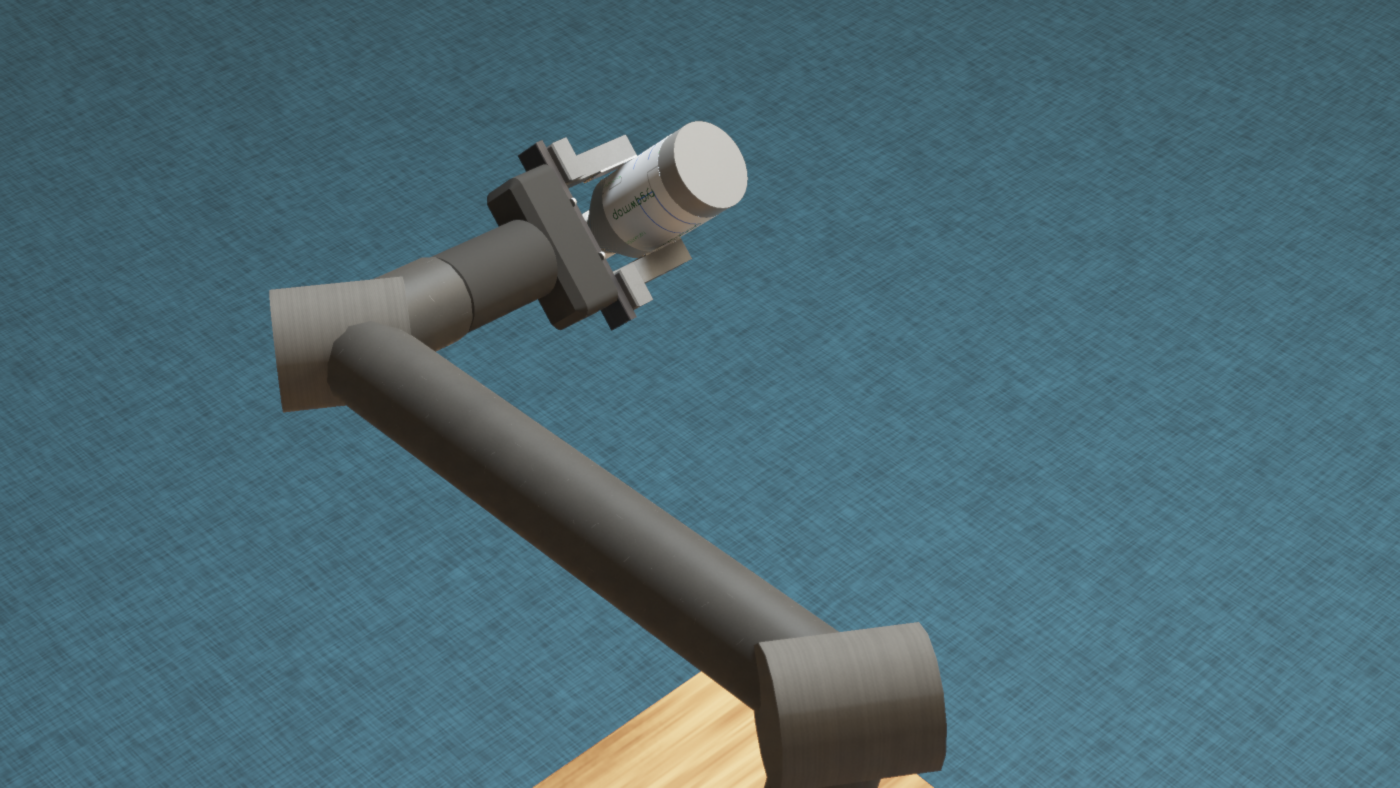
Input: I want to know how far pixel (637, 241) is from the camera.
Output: Roughly 4.5 feet
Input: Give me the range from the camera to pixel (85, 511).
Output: Roughly 8.4 feet
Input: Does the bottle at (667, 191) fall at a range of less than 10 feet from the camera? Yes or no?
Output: Yes
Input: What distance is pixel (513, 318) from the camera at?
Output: Roughly 9.3 feet
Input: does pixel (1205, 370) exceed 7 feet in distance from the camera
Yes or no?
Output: Yes
